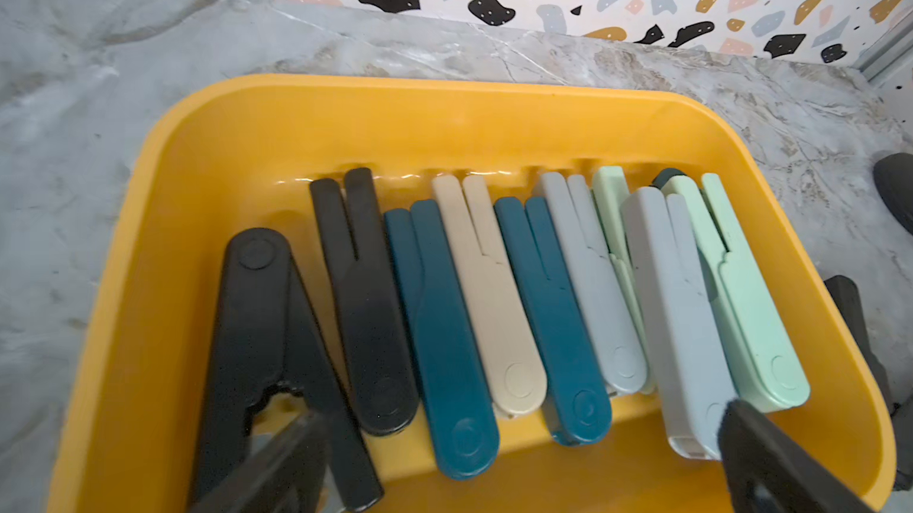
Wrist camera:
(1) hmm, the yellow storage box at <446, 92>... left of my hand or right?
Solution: It's left for the yellow storage box at <446, 92>.
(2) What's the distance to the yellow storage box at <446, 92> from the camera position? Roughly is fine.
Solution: About 9 inches from the camera.
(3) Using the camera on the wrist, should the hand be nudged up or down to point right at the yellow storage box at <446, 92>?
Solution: It's up.
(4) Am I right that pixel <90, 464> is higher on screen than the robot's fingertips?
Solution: No.
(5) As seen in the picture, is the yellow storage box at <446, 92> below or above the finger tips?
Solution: The yellow storage box at <446, 92> appears above the finger tips in the picture.
